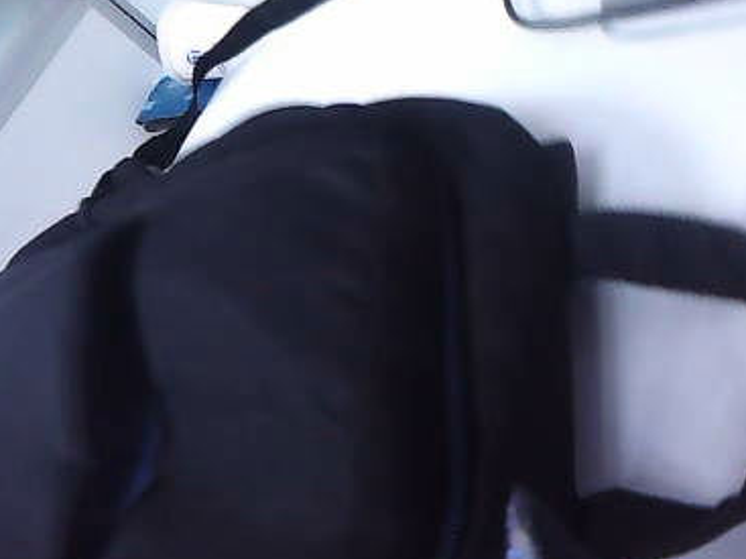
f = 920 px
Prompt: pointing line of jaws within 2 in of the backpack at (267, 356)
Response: No

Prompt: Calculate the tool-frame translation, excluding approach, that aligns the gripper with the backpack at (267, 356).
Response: Move the gripper 0.01 m to the left and 0.15 m down.

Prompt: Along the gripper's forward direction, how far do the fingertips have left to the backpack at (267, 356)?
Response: About 0.17 m, forward only.

